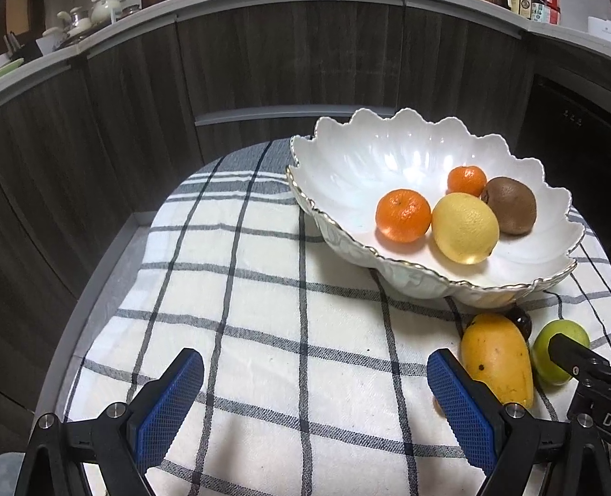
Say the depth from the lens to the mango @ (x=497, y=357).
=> About 131 mm from the camera.
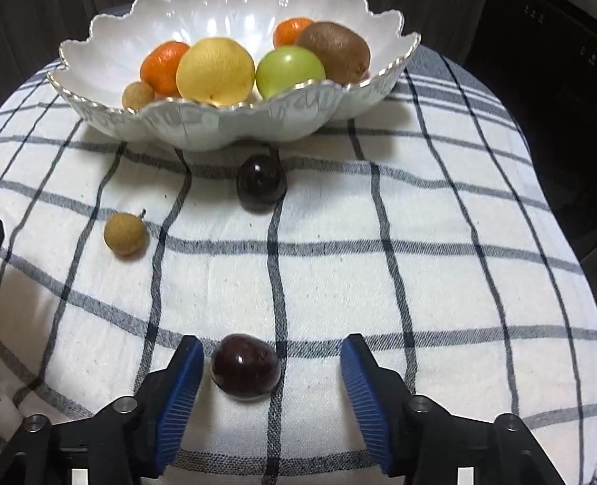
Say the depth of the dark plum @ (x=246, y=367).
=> About 111 mm from the camera.
